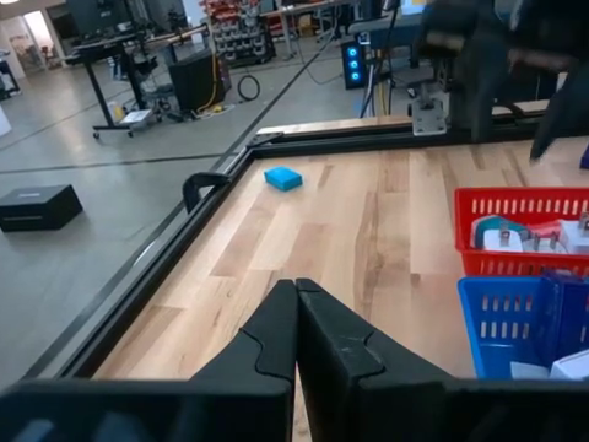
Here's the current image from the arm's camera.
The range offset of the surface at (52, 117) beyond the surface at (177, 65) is 4.2ft.
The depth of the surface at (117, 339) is 1.2ft.
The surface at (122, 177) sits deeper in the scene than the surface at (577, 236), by 8.9ft.
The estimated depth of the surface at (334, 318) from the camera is 0.3ft.
